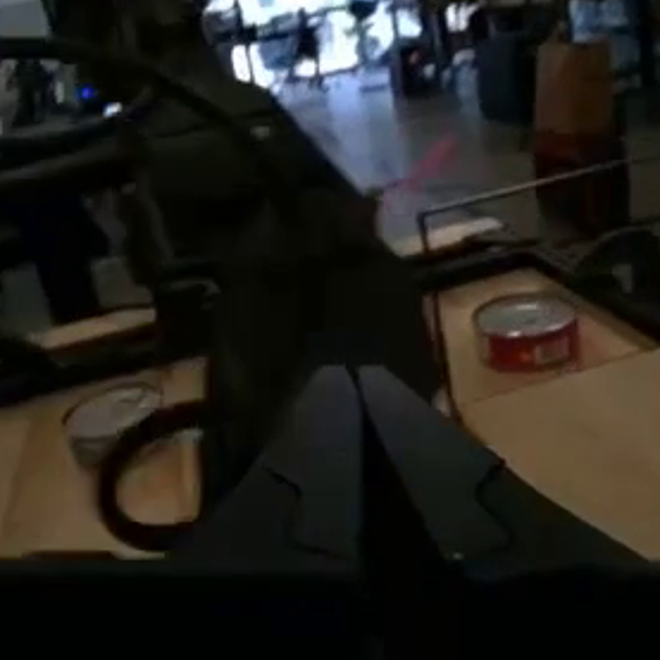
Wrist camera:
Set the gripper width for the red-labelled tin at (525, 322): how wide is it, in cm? Approx. 7.8 centimetres.
